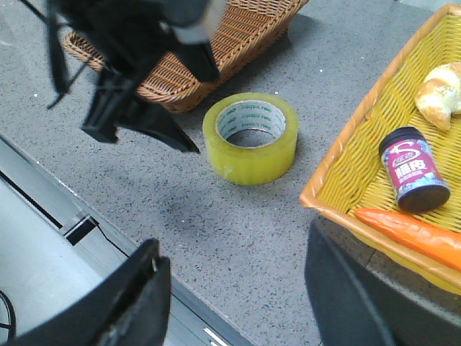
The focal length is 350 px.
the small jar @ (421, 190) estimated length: 8.8 cm
